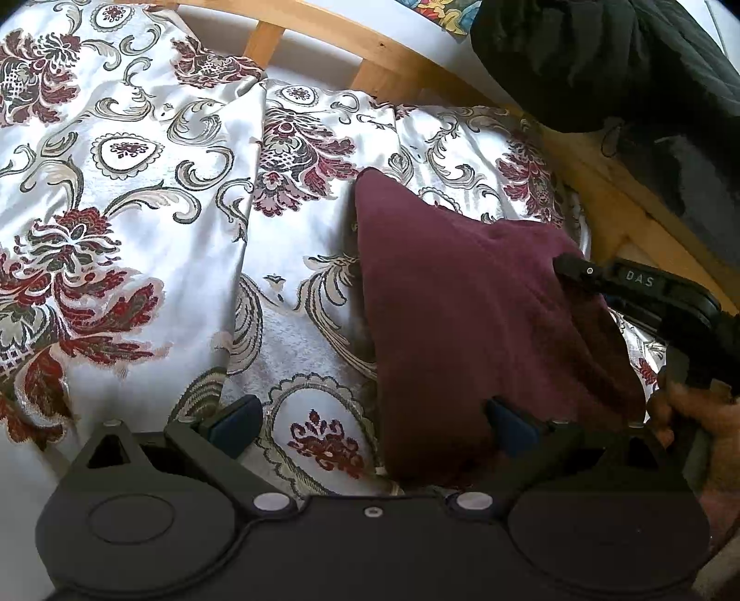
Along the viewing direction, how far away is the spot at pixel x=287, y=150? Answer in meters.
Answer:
0.292m
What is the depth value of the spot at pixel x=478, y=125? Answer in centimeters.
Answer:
46.0cm
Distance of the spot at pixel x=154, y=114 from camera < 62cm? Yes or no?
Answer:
Yes
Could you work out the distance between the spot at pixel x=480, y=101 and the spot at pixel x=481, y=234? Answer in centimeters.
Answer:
47.0cm
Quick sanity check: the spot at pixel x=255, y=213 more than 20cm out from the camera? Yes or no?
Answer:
Yes
